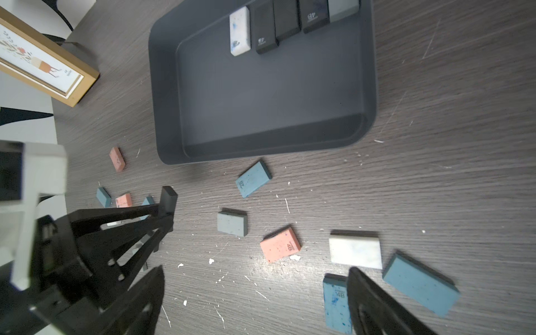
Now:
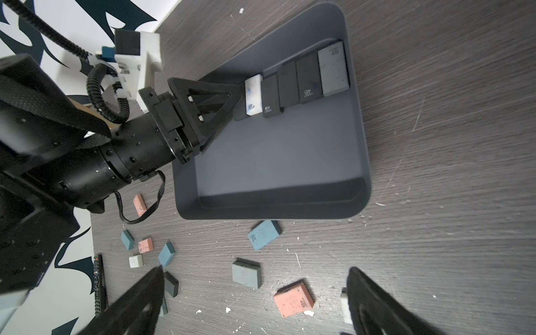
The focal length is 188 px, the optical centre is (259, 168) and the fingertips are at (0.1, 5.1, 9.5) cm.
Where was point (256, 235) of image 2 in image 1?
[244, 181]
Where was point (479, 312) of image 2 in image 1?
[466, 243]
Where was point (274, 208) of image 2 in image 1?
[265, 151]
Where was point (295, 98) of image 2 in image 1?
[294, 26]
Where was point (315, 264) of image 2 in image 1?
[304, 208]
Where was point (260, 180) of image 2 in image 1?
[251, 123]
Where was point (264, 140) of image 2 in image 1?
[256, 79]
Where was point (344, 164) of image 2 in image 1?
[345, 98]
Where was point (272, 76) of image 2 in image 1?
[265, 4]
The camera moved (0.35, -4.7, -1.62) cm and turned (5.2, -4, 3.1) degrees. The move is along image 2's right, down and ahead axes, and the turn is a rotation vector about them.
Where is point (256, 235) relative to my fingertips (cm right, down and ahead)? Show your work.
Same point in image 1: (244, 181)
Lens distortion: small, but non-square pixels can throw off triangulation
Depth ≈ 25.5 cm
Right of the camera ≈ -0.4 cm
Down from the camera ≈ 8.5 cm
From the fingertips = (right, down, depth) − fingertips = (-0.4, 8.5, 25.5) − (0.1, 5.1, 9.5) = (-0.5, 3.4, 16.0) cm
Between the fingers? no
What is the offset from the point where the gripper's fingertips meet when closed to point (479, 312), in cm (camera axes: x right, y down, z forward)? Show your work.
Same point in image 1: (466, 243)
Lens distortion: small, but non-square pixels can throw off triangulation
Depth ≈ 14.7 cm
Right of the camera ≈ 17.3 cm
Down from the camera ≈ 10.5 cm
From the fingertips = (right, down, depth) − fingertips = (17.3, 10.5, 14.7) − (0.1, 5.1, 9.5) = (17.2, 5.4, 5.2) cm
Between the fingers? no
